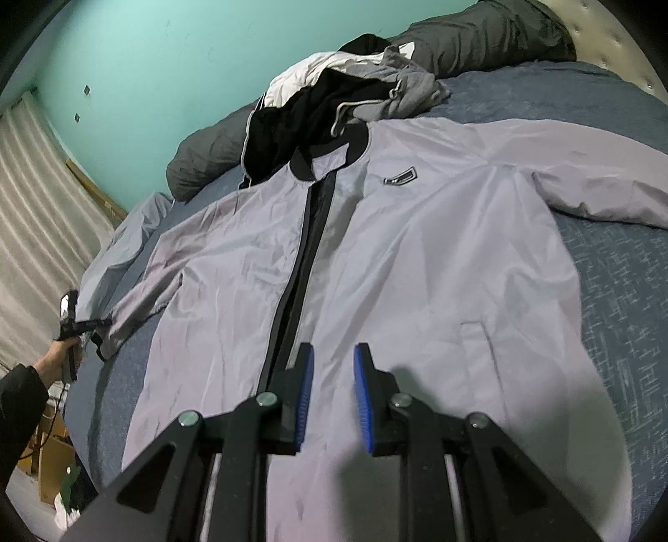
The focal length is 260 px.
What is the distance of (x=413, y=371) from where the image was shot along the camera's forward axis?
0.138 m

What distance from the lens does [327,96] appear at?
0.428 metres

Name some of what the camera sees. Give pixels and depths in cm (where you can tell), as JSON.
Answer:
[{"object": "rolled dark grey duvet", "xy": [479, 36]}, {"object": "black collar", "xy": [358, 144], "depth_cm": 39.2}]

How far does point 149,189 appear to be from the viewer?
1.298 m

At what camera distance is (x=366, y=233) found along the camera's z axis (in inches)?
9.79

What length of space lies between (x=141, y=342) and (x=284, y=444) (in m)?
0.486

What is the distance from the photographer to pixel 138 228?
3.377ft

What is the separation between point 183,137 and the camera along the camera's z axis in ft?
3.418

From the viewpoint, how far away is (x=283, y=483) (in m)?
0.116

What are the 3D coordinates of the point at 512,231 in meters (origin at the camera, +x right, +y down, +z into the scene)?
(0.136, -0.041, 0.157)

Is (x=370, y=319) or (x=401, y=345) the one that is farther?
(x=370, y=319)

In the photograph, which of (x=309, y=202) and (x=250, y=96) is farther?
(x=250, y=96)

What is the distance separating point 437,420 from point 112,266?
1.291m

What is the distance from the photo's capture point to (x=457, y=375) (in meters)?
0.122

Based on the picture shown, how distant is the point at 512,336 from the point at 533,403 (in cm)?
4.2

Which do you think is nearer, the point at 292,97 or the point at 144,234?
the point at 292,97

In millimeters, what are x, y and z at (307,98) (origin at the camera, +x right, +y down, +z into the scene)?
(-53, -397, 437)

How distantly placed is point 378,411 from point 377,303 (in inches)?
4.55
